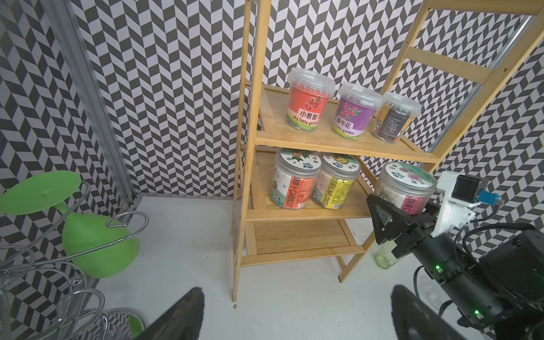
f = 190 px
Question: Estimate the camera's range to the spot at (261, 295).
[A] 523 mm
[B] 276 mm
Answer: A

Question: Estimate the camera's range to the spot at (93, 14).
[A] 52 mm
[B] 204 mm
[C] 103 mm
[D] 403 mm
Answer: D

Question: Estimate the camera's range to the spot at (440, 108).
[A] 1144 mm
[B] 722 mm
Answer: B

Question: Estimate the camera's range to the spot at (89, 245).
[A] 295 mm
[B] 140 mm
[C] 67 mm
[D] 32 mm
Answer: A

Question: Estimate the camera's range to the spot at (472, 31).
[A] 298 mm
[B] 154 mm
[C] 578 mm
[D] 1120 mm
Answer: C

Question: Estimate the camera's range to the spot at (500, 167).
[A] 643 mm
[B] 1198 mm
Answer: A

